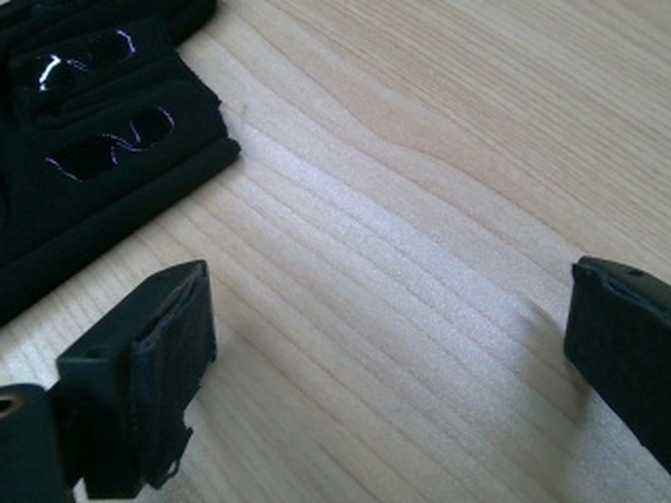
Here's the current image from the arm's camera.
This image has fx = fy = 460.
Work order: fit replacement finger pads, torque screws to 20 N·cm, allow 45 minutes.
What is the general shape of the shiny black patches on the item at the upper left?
Elongated with rounded ends

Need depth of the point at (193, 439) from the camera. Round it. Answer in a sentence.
The depth is 10 cm.

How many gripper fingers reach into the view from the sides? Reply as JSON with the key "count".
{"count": 2}

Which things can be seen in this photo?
A black fabric-like item with shiny patches and two dark gripper fingers are seen over a light wooden surface.

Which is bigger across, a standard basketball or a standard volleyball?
A standard basketball is bigger across than a standard volleyball.

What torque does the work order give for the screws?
20 N·cm

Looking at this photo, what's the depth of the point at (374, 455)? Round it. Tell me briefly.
Somewhere near 10 cm.

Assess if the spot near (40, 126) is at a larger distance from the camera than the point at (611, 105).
no

